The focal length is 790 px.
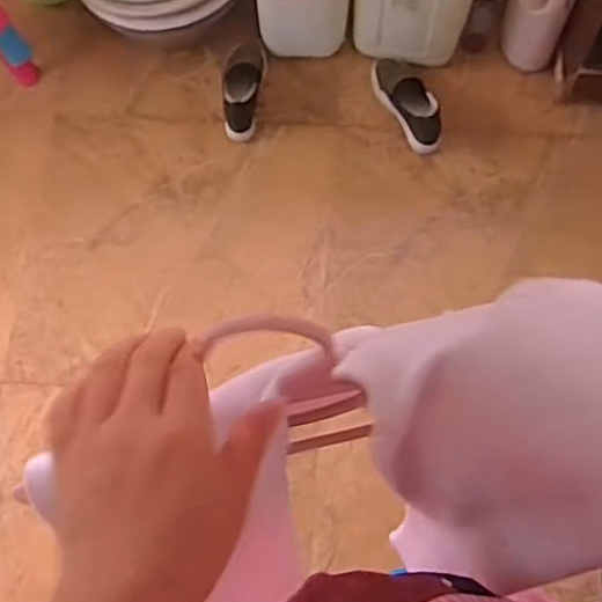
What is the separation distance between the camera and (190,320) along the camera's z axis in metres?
1.511

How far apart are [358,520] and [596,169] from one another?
87.9cm

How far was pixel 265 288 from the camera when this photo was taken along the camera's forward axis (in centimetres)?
151.6

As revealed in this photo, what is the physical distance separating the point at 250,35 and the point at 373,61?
0.887 ft

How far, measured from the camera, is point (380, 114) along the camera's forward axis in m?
1.686

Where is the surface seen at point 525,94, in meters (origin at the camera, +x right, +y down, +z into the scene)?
(0.481, -0.442, 1.752)

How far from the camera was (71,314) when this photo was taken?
152.0 cm

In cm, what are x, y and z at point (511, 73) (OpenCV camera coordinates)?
(45.1, -48.7, 175.3)

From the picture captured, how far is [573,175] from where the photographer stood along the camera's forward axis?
1640 mm

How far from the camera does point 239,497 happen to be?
0.345 meters

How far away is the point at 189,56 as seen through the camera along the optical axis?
1.782m

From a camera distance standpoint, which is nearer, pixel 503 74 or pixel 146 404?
pixel 146 404

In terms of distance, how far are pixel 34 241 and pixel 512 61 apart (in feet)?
3.485

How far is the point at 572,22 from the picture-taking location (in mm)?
1636

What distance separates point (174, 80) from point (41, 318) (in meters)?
0.603

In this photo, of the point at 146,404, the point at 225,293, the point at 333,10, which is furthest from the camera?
the point at 333,10

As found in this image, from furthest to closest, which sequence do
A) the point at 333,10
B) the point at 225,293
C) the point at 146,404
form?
the point at 333,10
the point at 225,293
the point at 146,404

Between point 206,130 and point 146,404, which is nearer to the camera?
point 146,404

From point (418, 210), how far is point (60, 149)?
76.1 cm

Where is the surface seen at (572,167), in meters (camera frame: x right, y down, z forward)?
(0.551, -0.269, 1.646)

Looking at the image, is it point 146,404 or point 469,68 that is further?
point 469,68

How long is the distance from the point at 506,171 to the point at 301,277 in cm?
47.8

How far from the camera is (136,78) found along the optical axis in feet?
5.745
